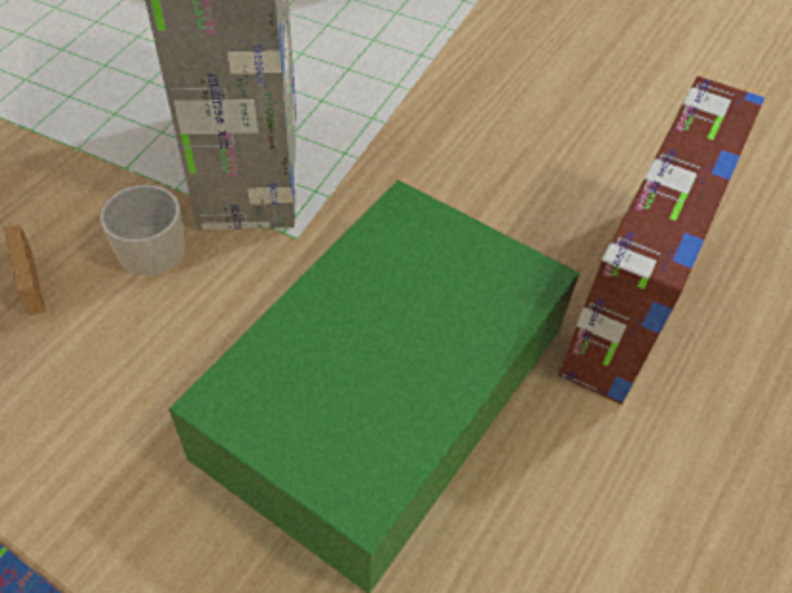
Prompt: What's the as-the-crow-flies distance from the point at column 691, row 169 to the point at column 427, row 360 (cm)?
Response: 18 centimetres

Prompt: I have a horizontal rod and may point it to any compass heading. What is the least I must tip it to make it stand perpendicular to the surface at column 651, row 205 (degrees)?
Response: 90°

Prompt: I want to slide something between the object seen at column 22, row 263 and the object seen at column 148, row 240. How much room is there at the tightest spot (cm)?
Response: 5 centimetres

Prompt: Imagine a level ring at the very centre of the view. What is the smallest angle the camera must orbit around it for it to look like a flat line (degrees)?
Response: 52°

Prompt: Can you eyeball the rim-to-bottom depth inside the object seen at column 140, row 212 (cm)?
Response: 3 centimetres

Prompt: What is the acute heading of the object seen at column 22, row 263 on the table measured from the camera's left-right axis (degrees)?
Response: 66°

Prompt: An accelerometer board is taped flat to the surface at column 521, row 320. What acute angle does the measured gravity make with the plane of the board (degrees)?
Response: 90°

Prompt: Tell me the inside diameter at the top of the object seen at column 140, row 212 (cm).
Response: 5 centimetres

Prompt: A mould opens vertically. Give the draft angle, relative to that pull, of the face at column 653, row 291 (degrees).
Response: 1°

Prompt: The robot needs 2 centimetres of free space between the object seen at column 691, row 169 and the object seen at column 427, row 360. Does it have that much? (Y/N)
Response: N

